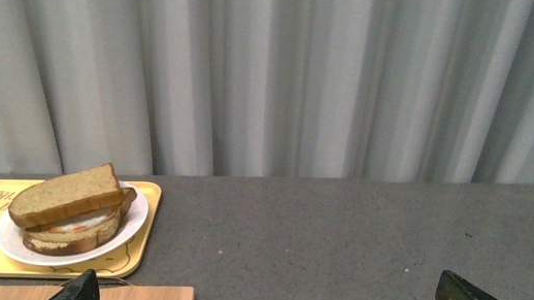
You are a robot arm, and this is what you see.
**what length is the bread at (72,194)
Use millimeters. Digits only.**
136

